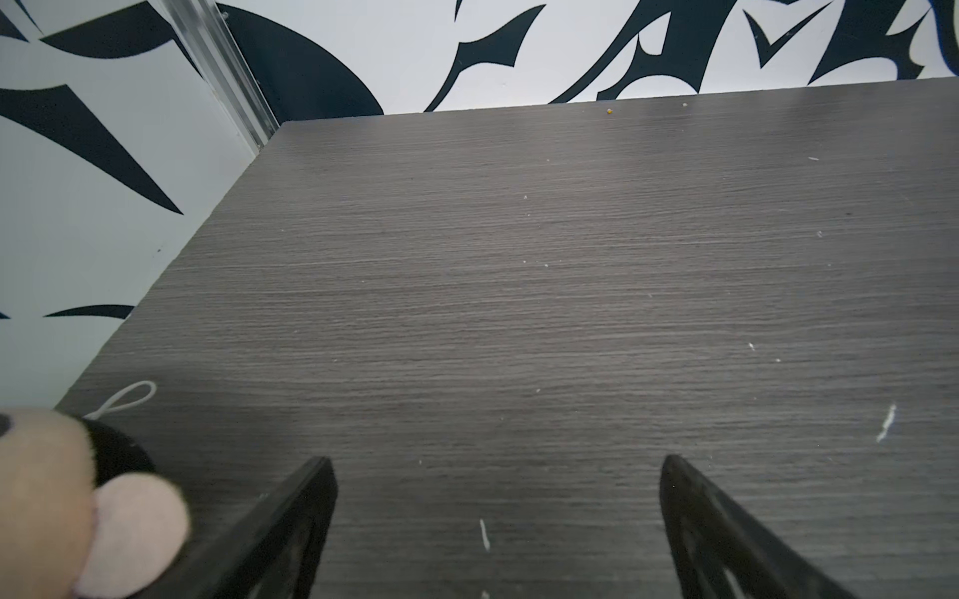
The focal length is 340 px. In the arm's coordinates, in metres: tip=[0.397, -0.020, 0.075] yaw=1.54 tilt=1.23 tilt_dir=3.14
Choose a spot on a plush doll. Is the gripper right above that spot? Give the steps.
Plush doll: pixel (95, 520)
Going straight down, the gripper lands at: (499, 528)
Gap right in the image ≈ -0.121 m
Gap up in the image ≈ -0.005 m (measured in the arm's xy plane; from this camera angle, the point appears above the landing spot)
Image right, in the arm's axes = (cos(yaw), sin(yaw)) = (cos(1.54), sin(1.54)) = (0.031, 1.000)
Image up, in the arm's axes = (-sin(yaw), cos(yaw)) = (-1.000, 0.031)
Move = gap right × image right + gap up × image up = -0.121 × (0.031, 1.000) + (-0.005) × (-1.000, 0.031) = (0.001, -0.121) m
Target = tip + move = (0.397, -0.020) + (0.001, -0.121) = (0.398, -0.141) m
Length of the move = √(0.001² + (-0.121)²) = 0.121 m
Lined up (within 0.02 m)? 0.121 ≥ 0.02, so no
